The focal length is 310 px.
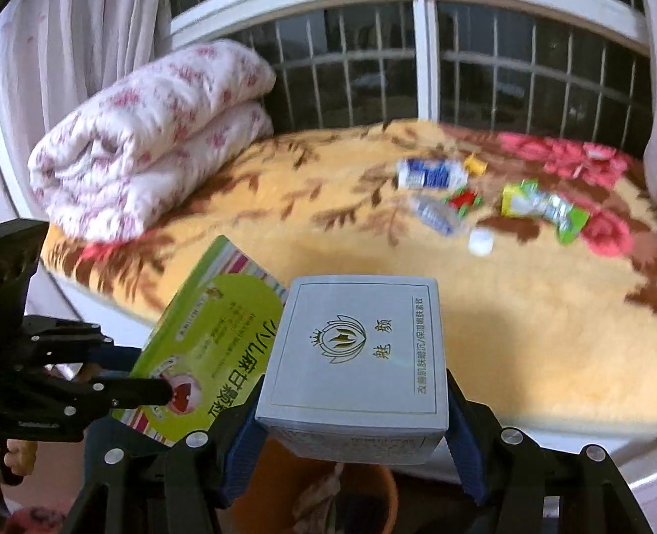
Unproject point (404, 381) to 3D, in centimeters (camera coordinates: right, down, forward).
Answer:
(2.4, 3.5, 8.8)

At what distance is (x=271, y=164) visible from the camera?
1.999 feet

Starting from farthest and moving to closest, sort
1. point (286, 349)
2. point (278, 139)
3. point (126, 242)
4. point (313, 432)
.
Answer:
point (278, 139) > point (126, 242) > point (286, 349) > point (313, 432)

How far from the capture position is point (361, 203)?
454mm

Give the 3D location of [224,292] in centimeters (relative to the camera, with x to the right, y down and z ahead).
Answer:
(-6.5, 1.5, 18.1)

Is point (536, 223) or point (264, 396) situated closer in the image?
point (264, 396)

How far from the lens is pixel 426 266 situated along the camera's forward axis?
0.298m

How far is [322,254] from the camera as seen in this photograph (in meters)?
0.339

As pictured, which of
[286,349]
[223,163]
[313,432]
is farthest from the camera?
[223,163]

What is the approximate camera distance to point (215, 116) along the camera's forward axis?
25.17 inches

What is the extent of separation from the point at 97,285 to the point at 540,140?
3.246 feet

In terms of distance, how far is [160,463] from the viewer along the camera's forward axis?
2.46 inches

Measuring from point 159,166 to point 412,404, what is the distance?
605mm

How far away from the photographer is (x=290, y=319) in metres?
0.115

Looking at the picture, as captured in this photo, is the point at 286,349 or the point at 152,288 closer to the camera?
the point at 286,349

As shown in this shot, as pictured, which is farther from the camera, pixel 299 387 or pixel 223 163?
pixel 223 163

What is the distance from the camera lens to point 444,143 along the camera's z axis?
625 mm

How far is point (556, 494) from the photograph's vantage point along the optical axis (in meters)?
0.044

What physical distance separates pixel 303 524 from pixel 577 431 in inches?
20.43

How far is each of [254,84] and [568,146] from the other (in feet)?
2.667

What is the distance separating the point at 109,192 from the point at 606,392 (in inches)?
30.20

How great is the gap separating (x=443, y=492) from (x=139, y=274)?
0.678m

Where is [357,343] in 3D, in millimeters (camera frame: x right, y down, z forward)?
(10, 26, 101)
